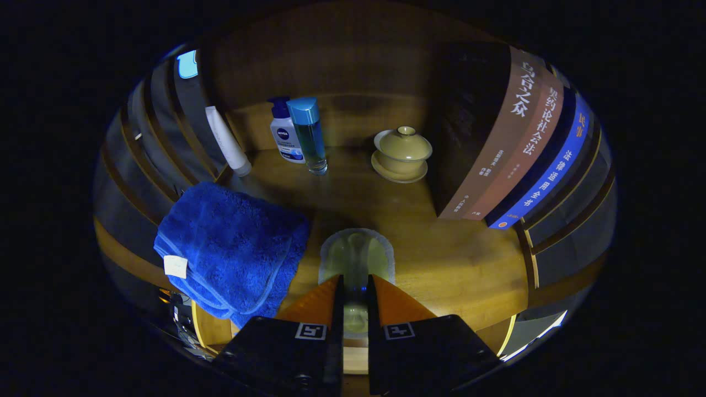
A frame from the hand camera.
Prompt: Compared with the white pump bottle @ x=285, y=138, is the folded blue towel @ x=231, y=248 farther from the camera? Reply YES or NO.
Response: NO.

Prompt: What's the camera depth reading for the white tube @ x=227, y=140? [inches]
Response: 8.4

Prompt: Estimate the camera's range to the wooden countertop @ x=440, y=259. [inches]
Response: 7.6

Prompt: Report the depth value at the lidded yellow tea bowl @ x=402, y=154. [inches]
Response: 8.5

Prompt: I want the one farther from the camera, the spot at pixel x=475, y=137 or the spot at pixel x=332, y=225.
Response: spot at pixel x=332, y=225

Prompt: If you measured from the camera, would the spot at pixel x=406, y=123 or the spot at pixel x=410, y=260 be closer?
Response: spot at pixel x=410, y=260

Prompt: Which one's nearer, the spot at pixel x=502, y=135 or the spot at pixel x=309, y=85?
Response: spot at pixel x=502, y=135

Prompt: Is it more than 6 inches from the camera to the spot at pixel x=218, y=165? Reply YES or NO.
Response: YES.

